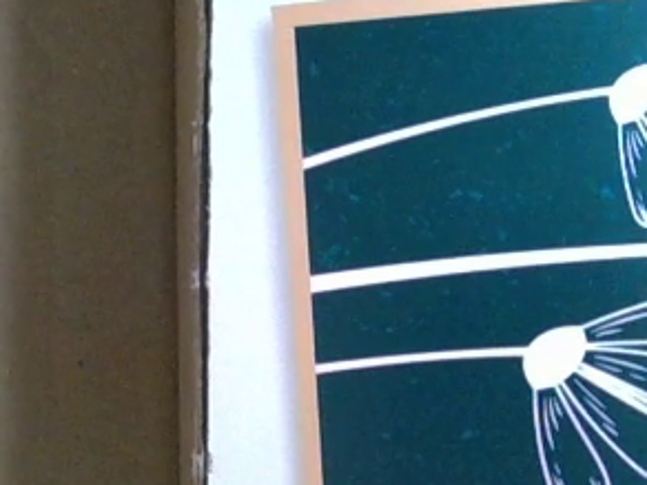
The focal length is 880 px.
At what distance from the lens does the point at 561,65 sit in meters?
0.47

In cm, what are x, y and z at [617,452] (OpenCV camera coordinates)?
(17.0, 12.4, 54.0)

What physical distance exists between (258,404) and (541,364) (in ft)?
0.55

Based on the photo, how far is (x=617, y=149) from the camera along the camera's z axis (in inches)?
18.82

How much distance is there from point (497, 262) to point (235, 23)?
192 millimetres

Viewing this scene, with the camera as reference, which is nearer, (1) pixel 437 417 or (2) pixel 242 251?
(2) pixel 242 251

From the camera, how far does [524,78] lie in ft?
1.53

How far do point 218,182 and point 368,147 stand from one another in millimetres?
84

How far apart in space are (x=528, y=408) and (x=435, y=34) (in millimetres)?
223

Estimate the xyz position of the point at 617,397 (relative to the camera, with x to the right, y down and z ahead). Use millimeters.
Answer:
(165, 90, 528)

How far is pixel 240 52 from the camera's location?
1.527ft

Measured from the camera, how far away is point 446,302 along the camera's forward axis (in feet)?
1.68

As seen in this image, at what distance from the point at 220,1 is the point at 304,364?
214 millimetres

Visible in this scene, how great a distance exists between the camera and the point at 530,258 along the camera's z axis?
0.50 m

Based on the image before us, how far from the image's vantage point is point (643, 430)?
1.753 ft

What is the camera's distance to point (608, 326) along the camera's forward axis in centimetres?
51.3

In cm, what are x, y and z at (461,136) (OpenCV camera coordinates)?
(7.0, -5.4, 47.9)

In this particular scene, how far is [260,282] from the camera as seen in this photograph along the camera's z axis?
1.676 ft

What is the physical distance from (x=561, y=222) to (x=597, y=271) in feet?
0.11
